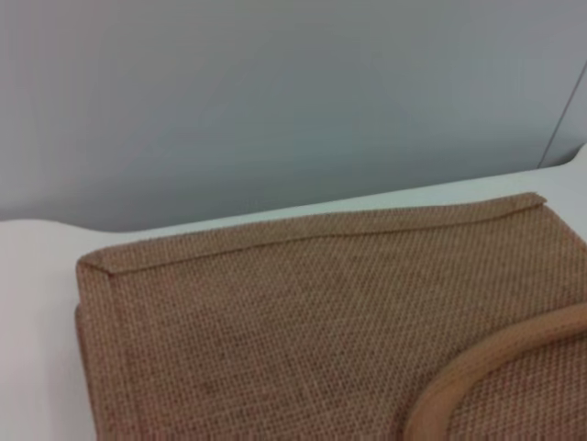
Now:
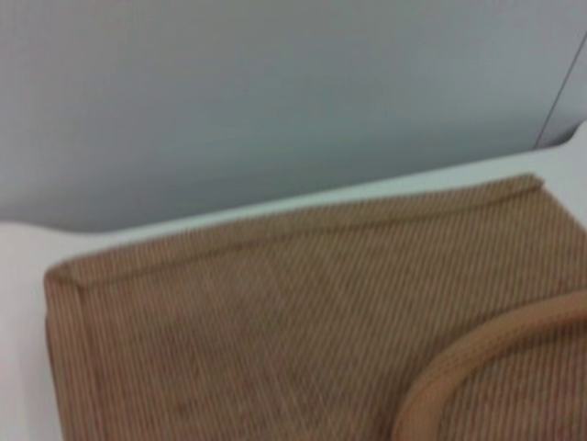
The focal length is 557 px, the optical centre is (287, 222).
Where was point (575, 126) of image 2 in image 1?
[577, 148]
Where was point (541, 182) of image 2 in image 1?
[543, 201]
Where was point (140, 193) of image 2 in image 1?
[166, 196]
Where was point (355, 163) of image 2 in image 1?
[367, 175]
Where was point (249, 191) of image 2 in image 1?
[266, 198]
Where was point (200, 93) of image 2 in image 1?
[227, 104]
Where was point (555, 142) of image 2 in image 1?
[558, 162]
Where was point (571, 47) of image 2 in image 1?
[575, 73]
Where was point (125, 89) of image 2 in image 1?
[159, 98]
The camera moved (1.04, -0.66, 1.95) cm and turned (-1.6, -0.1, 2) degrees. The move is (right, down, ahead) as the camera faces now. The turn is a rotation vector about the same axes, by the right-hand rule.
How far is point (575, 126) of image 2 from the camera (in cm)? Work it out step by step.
Match in image 1: (577, 148)
Lens distortion: small
With the camera's turn undone = (577, 148) rotated by (1.6, 0.1, -2) degrees = (576, 122)
Disparity in y = 122 − 126 = -4 px, too small to triangulate
Depth ≈ 41.8 cm
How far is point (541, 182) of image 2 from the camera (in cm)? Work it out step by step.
Match in image 1: (543, 201)
Lens distortion: small
With the camera's turn undone = (543, 201) rotated by (1.6, 0.1, -2) degrees = (543, 176)
Disparity in y = 176 − 182 = -6 px, too small to triangulate
Depth ≈ 34.5 cm
